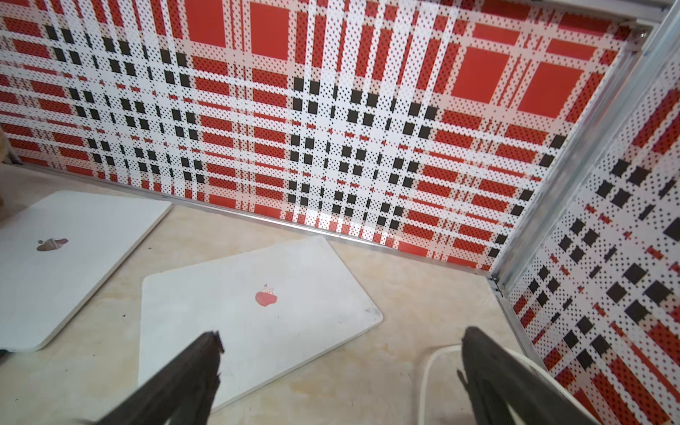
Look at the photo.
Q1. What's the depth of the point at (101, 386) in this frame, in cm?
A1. 26.6 cm

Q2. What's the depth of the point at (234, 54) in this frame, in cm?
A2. 44.3 cm

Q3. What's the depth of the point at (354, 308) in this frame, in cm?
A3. 39.8 cm

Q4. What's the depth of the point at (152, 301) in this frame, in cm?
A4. 34.2 cm

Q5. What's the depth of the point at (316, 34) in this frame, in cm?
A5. 41.5 cm

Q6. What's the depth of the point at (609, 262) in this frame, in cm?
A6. 37.3 cm

